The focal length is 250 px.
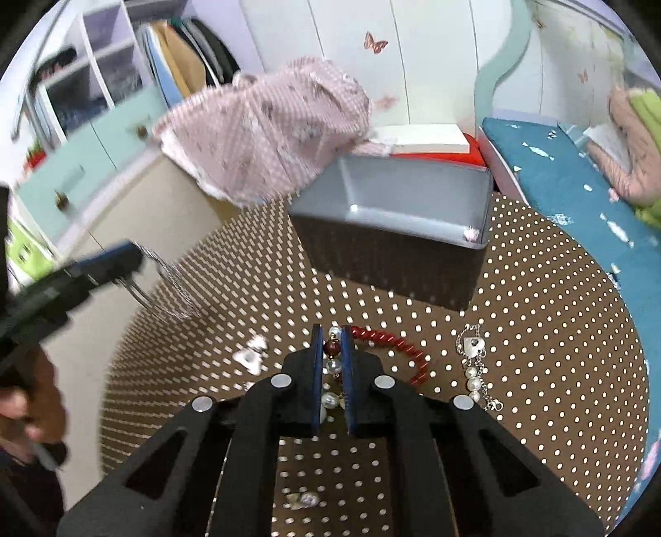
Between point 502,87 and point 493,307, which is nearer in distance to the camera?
point 493,307

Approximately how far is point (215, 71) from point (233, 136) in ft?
2.103

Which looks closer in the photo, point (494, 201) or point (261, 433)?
point (261, 433)

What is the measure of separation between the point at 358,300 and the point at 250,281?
4.48 inches

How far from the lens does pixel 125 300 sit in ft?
2.067

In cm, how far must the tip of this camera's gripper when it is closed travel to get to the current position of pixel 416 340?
7.3

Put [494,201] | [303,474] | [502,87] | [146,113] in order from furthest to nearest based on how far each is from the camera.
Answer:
[502,87] > [146,113] > [494,201] > [303,474]

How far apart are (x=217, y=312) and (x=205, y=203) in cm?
94.4

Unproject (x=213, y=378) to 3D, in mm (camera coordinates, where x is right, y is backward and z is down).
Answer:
(-99, -185, 93)

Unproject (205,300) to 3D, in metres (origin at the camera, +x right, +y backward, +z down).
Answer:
(-0.132, -0.247, 0.034)

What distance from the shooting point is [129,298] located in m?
0.646

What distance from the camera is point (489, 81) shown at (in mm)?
836

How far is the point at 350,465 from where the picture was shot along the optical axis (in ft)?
0.405

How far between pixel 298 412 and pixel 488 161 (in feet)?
4.299

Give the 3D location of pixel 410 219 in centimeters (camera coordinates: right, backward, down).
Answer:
(8.0, -24.5, -5.0)

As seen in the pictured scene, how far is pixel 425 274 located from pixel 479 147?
1.343 metres

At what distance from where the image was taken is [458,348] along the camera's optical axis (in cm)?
15.5

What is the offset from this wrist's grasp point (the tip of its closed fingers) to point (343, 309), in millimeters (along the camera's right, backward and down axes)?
(10, -73, -4)

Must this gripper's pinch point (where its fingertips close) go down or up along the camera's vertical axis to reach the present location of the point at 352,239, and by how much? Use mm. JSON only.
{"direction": "up", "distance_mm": 56}

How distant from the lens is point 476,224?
0.672 ft

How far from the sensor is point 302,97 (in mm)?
756

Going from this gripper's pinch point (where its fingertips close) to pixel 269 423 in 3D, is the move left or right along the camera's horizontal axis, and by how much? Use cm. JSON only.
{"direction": "left", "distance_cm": 1.8}

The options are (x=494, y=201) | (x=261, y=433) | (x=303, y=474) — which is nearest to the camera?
(x=261, y=433)

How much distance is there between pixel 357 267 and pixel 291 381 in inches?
5.04

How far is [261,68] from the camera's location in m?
1.043

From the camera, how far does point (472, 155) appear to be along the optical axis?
37.20 inches

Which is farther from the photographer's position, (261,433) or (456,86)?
(456,86)
